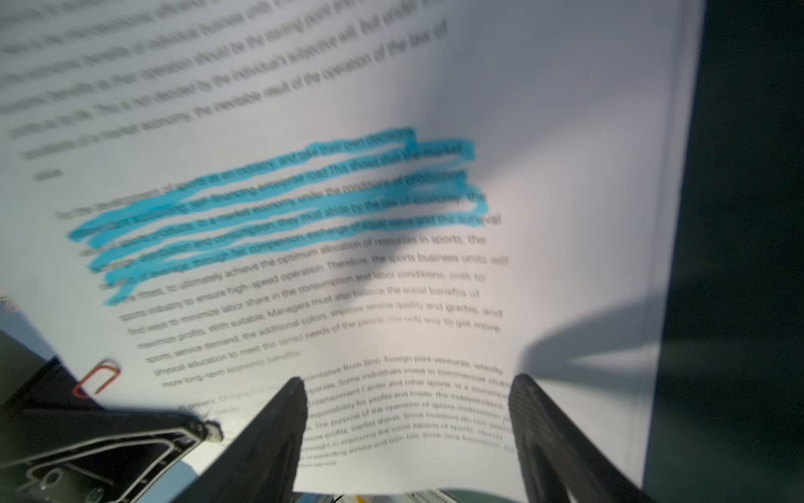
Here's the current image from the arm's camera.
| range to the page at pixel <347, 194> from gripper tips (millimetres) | 65 |
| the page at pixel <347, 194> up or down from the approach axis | up |
